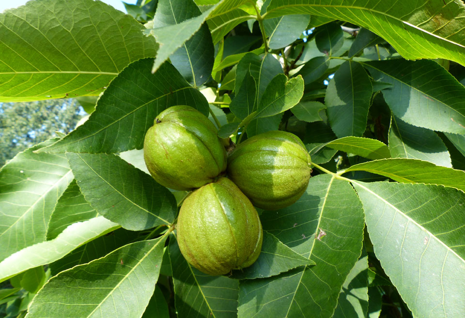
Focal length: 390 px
Input: From where the camera sits, does the green hickory nut husk at x=219, y=228 lie nearer than the leaf midrib at x=120, y=193? Answer yes or no.
Output: yes
Input: The sunlit leaf at x=131, y=109: more than 10 centimetres from the lens or not? Answer yes or no.
Output: yes
Input: what depth is the spot at pixel x=118, y=190 at
Round it.
Output: 19 centimetres
Input: the depth at the spot at pixel x=121, y=202? Round it.
Output: 19 centimetres
Input: What's the camera's distance to the spot at pixel x=144, y=268? Round it.
Output: 19 centimetres
Input: I'd like the distance from the camera to the spot at pixel x=80, y=66. Round it.
Output: 20 centimetres
